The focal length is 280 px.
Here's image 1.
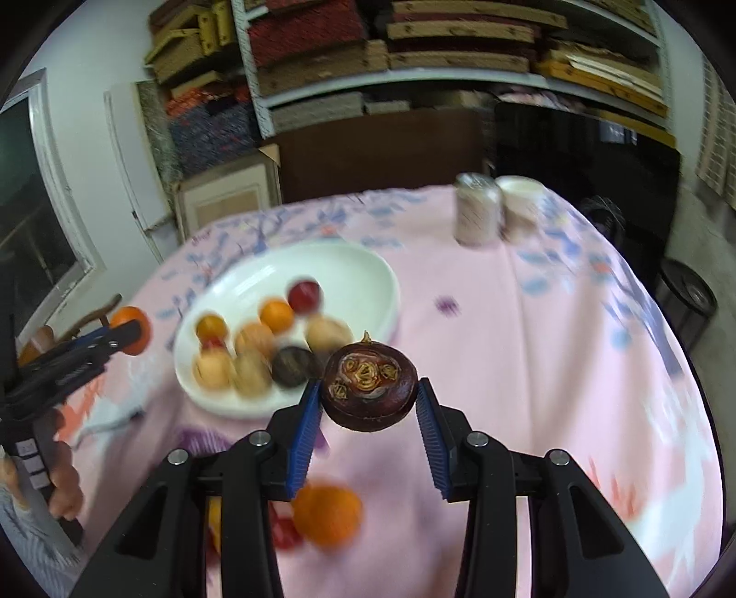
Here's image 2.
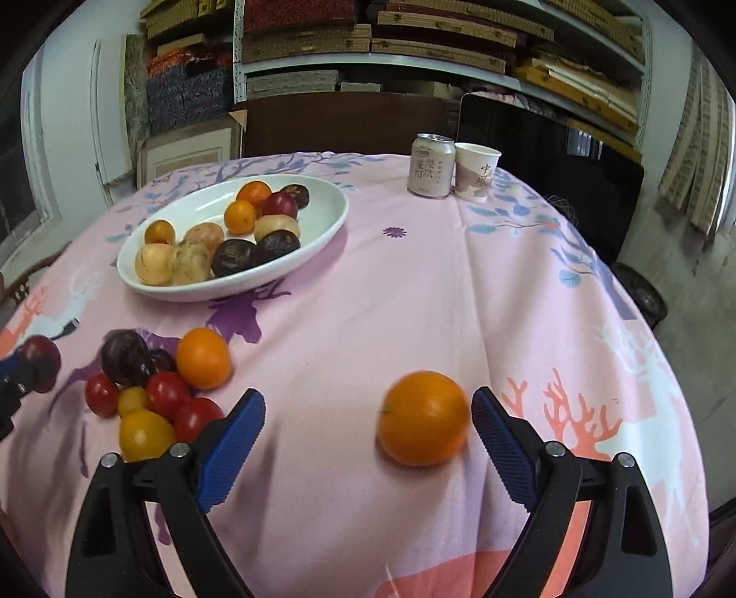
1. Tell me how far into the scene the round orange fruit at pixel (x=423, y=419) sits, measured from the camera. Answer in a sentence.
Its depth is about 11.3 cm.
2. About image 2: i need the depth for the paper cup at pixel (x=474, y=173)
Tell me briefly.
Approximately 35.5 cm.
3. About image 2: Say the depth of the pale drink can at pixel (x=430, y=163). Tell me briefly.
About 34.6 cm.
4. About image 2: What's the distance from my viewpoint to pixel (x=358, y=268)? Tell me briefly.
Close to 24.8 cm.
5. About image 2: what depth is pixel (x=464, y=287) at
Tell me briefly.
About 23.8 cm.
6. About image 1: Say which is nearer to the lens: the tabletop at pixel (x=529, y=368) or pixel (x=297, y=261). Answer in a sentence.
Pretty sure it's the tabletop at pixel (x=529, y=368).
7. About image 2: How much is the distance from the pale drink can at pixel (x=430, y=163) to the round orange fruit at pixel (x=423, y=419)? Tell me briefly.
Roughly 34.9 cm.
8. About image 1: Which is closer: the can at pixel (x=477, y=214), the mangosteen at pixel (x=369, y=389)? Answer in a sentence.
The mangosteen is nearer the lens.
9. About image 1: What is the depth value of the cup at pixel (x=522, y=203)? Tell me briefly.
Approximately 31.2 cm.
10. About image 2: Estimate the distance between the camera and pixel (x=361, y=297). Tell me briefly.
Approximately 22.1 cm.
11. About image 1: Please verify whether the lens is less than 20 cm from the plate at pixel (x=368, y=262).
no
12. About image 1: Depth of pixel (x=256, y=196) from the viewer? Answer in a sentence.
That's 108.2 cm.
